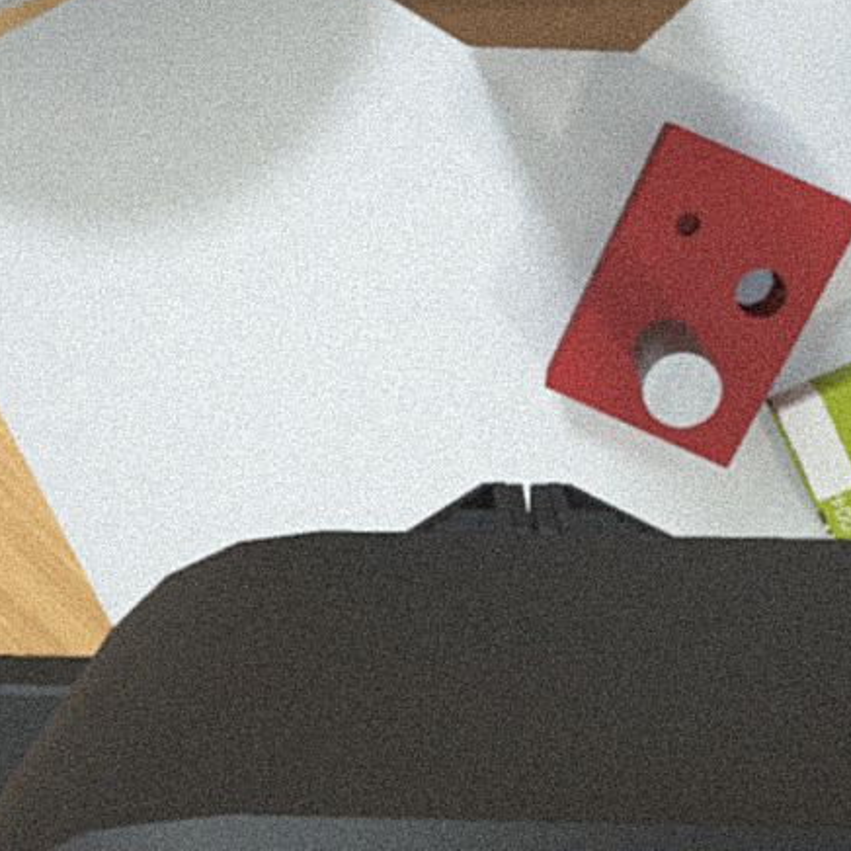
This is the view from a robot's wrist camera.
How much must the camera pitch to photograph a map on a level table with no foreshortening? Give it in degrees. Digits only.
18
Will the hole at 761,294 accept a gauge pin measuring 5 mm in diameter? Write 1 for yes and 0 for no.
1
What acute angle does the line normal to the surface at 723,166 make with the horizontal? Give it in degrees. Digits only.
90
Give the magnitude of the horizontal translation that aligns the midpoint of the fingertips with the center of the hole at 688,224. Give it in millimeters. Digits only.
41
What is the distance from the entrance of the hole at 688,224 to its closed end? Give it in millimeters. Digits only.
9
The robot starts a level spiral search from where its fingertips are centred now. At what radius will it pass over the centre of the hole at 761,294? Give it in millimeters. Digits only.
47
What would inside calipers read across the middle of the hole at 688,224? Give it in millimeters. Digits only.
5
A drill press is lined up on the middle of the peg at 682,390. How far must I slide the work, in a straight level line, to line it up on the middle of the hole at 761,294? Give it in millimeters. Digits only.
23
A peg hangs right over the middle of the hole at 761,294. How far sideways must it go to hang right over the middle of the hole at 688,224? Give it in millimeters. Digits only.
21
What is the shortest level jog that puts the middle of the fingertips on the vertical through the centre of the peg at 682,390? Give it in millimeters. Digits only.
26
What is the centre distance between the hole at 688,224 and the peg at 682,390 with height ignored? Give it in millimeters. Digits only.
27
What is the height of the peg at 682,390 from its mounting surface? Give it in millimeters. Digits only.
34
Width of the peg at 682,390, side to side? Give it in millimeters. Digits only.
14
